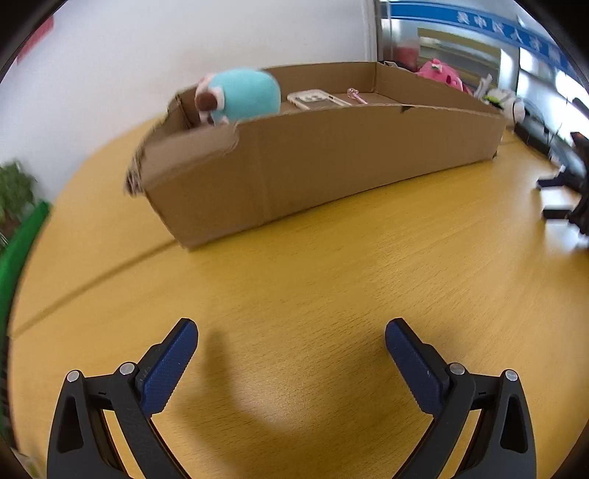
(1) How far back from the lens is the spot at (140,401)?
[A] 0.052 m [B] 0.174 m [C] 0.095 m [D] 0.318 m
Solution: [A] 0.052 m
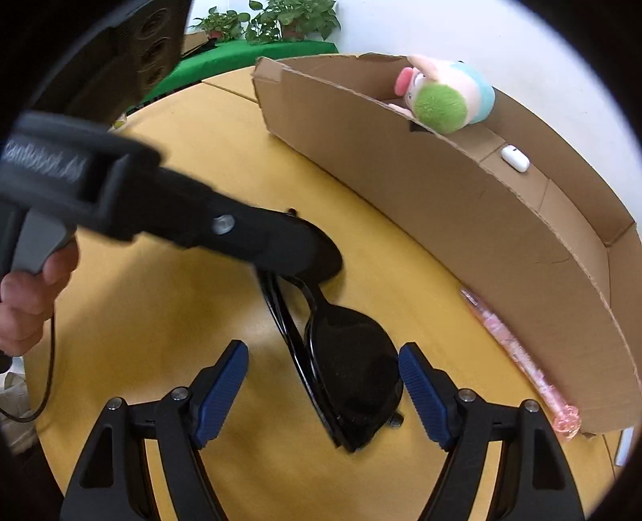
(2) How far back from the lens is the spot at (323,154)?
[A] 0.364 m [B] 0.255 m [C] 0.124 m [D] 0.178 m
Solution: [D] 0.178 m
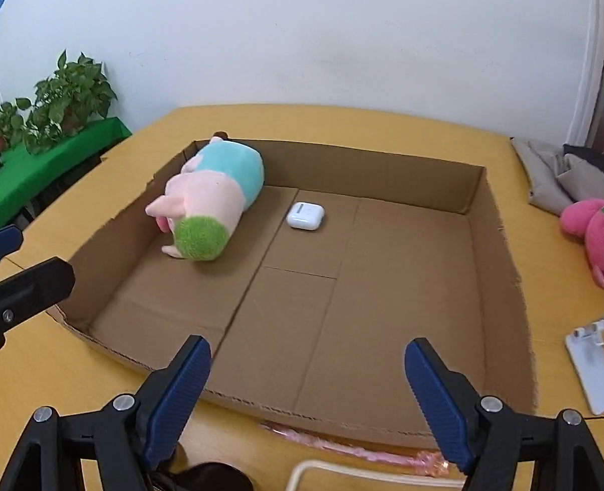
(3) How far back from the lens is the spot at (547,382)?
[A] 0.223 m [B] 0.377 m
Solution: [A] 0.223 m
